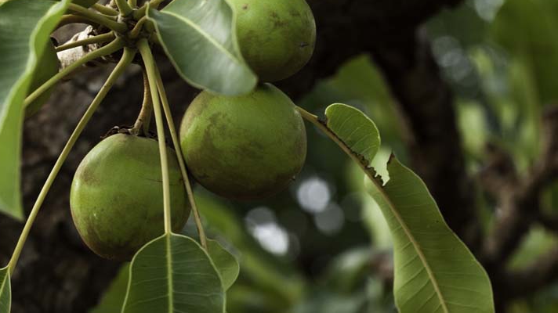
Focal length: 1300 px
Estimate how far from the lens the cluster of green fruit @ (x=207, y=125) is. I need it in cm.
About 53.6 centimeters from the camera.

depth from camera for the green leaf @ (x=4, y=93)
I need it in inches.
Looks like 18.0 inches.

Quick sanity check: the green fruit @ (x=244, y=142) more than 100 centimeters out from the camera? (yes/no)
No.

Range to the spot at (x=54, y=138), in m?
Somewhere near 0.742 meters.

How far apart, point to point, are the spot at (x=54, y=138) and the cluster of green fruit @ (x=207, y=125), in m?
Estimated: 0.222 meters.

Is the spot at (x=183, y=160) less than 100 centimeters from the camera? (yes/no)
Yes.

